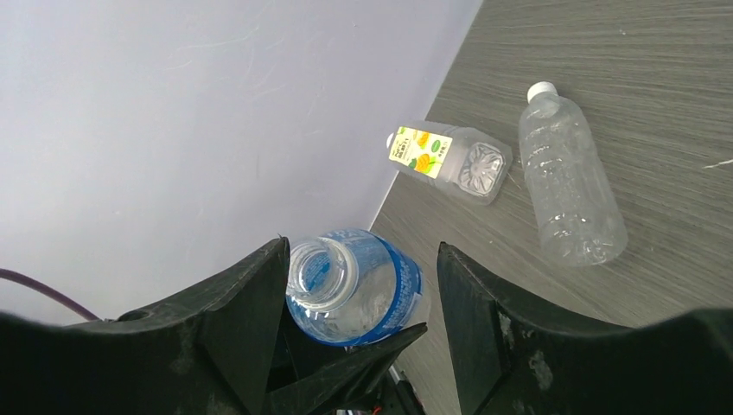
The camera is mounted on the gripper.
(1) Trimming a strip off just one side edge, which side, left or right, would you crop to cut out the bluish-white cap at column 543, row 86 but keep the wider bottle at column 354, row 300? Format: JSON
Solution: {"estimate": "right"}
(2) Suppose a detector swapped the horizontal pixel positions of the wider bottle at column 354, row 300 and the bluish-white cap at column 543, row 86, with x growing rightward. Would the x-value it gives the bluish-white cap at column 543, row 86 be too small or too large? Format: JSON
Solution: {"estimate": "too small"}
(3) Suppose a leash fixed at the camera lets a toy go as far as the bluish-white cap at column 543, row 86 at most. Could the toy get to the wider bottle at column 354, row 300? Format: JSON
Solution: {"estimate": "yes"}
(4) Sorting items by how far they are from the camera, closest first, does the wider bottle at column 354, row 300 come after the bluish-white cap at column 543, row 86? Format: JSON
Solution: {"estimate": "no"}
